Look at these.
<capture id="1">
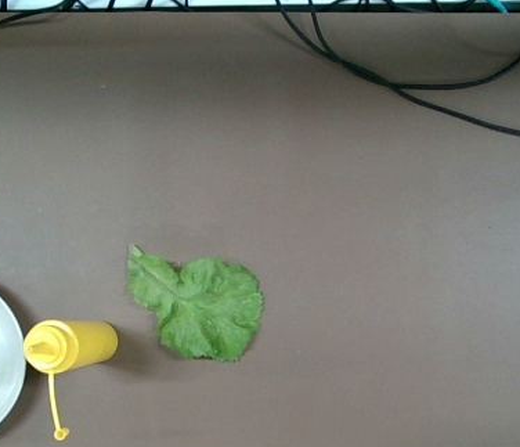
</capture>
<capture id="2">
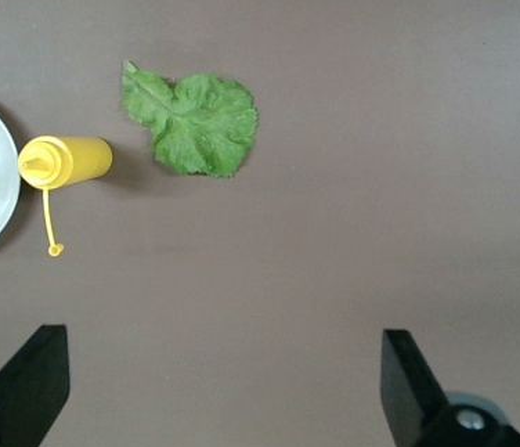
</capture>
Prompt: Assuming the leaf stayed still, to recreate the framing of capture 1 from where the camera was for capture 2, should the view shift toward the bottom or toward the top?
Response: toward the top

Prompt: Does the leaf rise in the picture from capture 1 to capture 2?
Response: yes

